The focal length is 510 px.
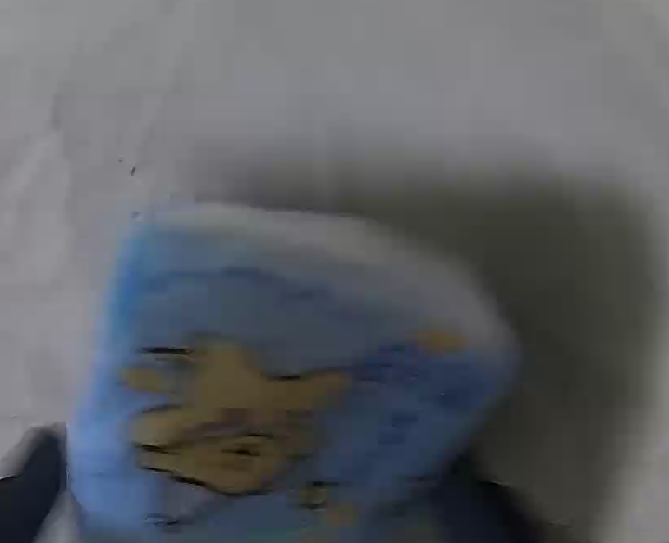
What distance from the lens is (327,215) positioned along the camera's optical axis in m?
0.120

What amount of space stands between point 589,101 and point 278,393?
110mm

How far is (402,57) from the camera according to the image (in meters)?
0.113

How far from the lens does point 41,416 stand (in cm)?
12.8

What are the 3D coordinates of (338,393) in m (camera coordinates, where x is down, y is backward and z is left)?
(0.019, -0.079, -0.001)

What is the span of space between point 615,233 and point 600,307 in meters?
0.021

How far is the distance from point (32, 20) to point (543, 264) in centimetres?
14.9

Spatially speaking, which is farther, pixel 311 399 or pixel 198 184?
pixel 198 184

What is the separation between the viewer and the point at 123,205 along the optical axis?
0.379ft

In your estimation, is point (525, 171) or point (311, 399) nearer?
point (311, 399)

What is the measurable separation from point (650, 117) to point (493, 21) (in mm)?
54

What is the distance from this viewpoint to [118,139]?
11.2 cm

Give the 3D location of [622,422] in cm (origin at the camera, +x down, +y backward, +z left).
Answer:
(4.7, -14.0, -9.6)

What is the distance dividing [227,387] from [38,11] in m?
0.110

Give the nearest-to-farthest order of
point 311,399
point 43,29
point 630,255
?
point 311,399
point 43,29
point 630,255

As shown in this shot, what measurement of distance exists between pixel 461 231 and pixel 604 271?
0.046 m

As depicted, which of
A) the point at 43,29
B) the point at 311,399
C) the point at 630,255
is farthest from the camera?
the point at 630,255

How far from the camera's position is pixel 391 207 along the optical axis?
12.0 cm

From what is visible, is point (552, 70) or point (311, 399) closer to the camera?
point (311, 399)

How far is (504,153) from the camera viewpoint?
0.119m

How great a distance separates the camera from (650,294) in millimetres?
130

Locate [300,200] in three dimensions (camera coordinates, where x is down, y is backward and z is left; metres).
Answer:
(-0.017, -0.118, 0.008)

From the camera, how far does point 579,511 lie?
147 mm
